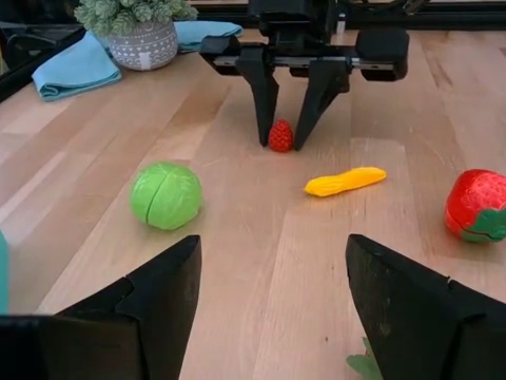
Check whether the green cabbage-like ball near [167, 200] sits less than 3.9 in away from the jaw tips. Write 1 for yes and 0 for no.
0
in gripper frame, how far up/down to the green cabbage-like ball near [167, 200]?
down by 1.1 in
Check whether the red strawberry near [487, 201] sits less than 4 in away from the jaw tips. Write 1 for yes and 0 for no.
0
